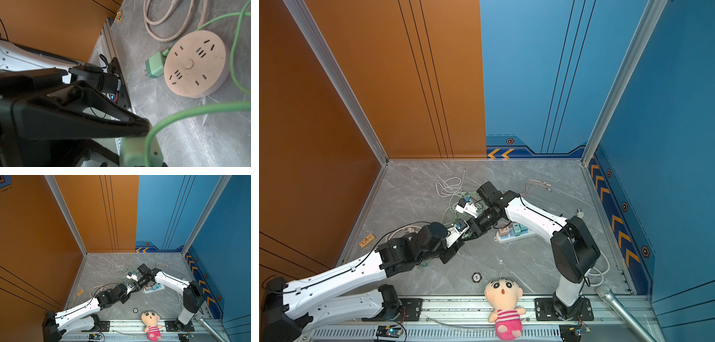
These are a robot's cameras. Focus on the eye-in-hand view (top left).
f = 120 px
Between the round pink power strip seen at x=196, y=64 and the green plug seen at x=139, y=162, which is at greater depth?
Answer:
the round pink power strip
What gripper opening do I need for the round pink power strip seen at x=196, y=64?
Answer:
10.0cm
